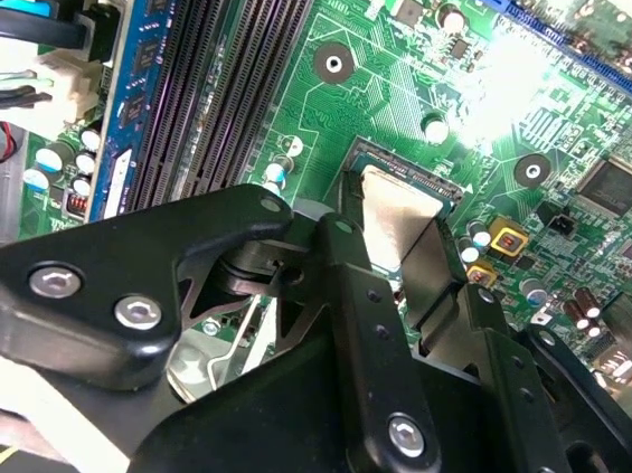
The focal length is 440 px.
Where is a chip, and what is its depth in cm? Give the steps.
Position in the image: (612, 187)
Edge pixels: (602, 207), (626, 166)
Size in pixels = √((626 − 602)² + (207 − 166)²) = 48 px
True size ≈ 1.6 cm
Distance = focal length × true size ÷ size in pixels = 440 × 1.6 ÷ 48 = 14.7 cm
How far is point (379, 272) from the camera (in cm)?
16.6
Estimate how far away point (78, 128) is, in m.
0.136
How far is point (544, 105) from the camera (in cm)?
13.9
